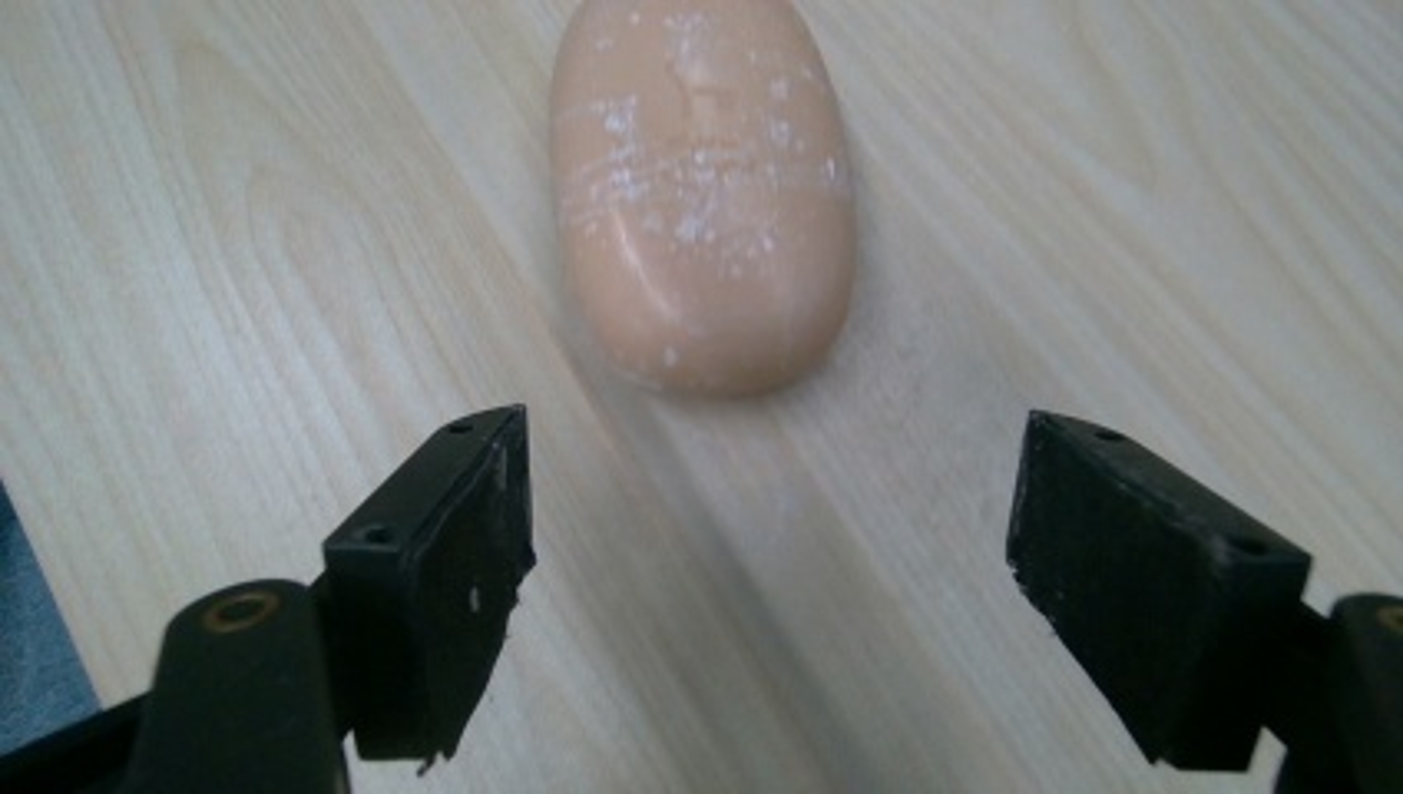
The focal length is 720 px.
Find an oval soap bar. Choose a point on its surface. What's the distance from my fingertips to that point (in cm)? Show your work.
Where the fingertips would meet: pixel (757, 438), depth ~ 11.2 cm
Oval soap bar: pixel (699, 150), depth ~ 13.1 cm
Forward = object depth - fingertip depth = 13.1 - 11.2 = 1.9 cm
Right of the fingertips ~ -0.9 cm
Down from the fingertips ~ -5.1 cm
Straight-line distance = sqrt(forward**2 + right**2 + down**2) = sqrt(1.9**2 + (-0.9)**2 + (-5.1)**2) = 5.5 cm
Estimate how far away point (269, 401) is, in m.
0.147
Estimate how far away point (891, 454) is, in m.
0.148
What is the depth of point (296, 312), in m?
0.151
